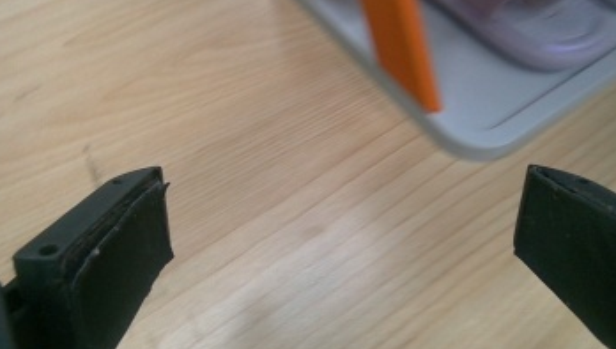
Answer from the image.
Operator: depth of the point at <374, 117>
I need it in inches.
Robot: Close to 7.4 in.
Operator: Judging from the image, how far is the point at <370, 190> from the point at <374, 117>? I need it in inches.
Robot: roughly 1.5 in
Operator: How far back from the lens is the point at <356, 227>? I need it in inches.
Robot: Roughly 6.4 in.
